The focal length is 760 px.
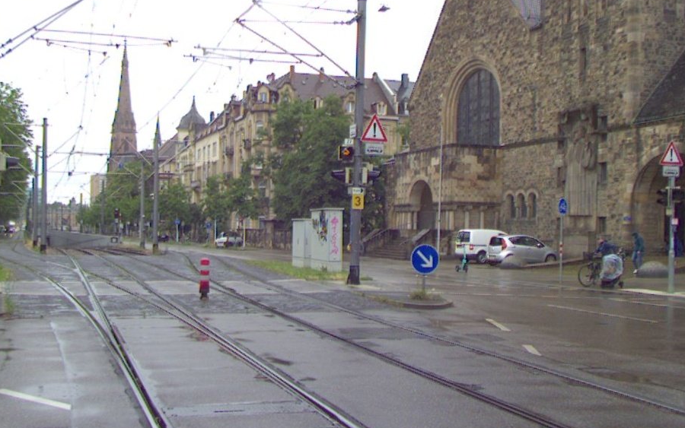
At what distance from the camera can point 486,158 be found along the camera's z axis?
47790 millimetres

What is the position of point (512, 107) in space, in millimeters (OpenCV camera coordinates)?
(10265, -6288, 48494)

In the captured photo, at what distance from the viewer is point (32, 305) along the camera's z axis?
13518mm

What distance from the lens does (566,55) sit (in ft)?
143

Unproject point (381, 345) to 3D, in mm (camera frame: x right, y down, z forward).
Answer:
(483, 1646, 9946)

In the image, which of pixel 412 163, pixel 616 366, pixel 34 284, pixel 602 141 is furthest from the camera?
pixel 412 163

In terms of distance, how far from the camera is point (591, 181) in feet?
135

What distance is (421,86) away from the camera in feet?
189

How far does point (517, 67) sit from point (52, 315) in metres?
40.3

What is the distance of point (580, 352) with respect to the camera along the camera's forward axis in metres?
9.81

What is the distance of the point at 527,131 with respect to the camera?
152ft

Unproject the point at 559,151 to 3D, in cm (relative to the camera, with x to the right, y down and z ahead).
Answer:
(1178, -328, 4372)

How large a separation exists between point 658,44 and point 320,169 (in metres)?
26.5

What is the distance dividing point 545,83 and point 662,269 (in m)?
17.0

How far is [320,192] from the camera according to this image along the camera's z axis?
192 feet

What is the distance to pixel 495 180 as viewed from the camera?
4803 centimetres

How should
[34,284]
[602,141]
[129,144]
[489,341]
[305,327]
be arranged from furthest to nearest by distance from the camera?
[129,144]
[602,141]
[34,284]
[305,327]
[489,341]

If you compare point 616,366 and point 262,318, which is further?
point 262,318

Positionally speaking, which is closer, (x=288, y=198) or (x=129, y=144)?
(x=129, y=144)

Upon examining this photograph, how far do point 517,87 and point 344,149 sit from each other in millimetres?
30165

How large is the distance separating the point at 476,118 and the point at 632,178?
598 inches

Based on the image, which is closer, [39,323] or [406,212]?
[39,323]

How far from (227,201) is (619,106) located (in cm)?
3463
